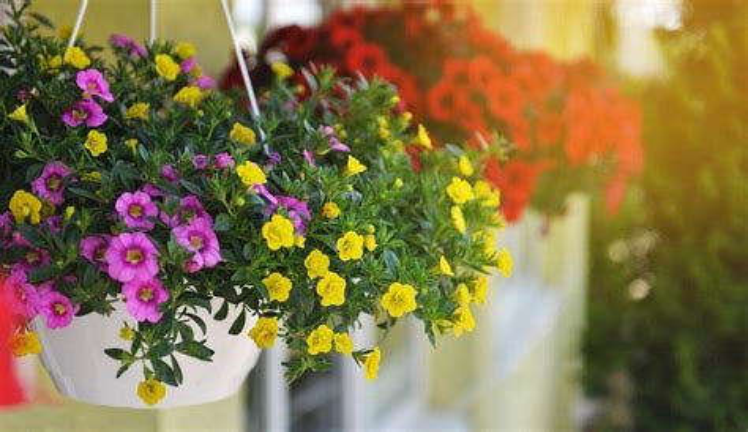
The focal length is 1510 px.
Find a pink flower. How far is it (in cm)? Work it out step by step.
Location: (131, 257)
Endpoints: (104, 254), (157, 262)
Size in the image = √((157 − 104)² + (262 − 254)²) = 54 px
True size ≈ 4.8 cm
Distance from the camera = focal length × true size ÷ size in the image = 1510 × 4.8 ÷ 54 = 134.2 cm
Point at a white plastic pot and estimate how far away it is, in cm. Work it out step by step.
Location: (100, 369)
Endpoints: (41, 358), (253, 366)
Size in the image = √((253 − 41)² + (366 − 358)²) = 212 px
True size ≈ 21.9 cm
Distance from the camera = focal length × true size ÷ size in the image = 1510 × 21.9 ÷ 212 = 156.0 cm
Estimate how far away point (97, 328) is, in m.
1.521
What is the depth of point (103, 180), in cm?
145.0
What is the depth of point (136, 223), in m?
1.410
